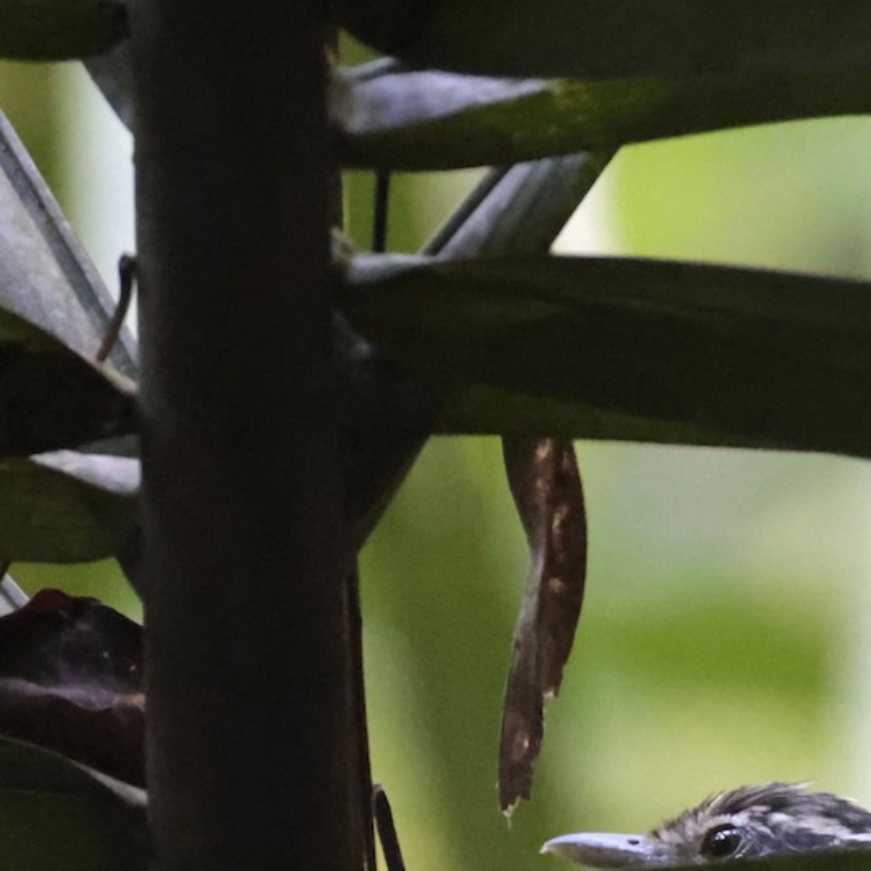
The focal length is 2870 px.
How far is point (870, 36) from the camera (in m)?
0.222
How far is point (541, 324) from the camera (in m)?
0.237
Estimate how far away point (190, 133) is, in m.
0.230
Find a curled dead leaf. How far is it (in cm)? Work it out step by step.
Position in the image: (542, 601)
Opposite edges: (511, 809), (559, 441)
Apparent span = √((559 - 511)² + (809 - 441)²) = 371 px
Real span ≈ 4.0 cm
Depth = focal length × real span / apparent span = 2870 × 4.0 / 371 = 30.9 cm
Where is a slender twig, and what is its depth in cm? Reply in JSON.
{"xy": [393, 853], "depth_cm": 29.4}
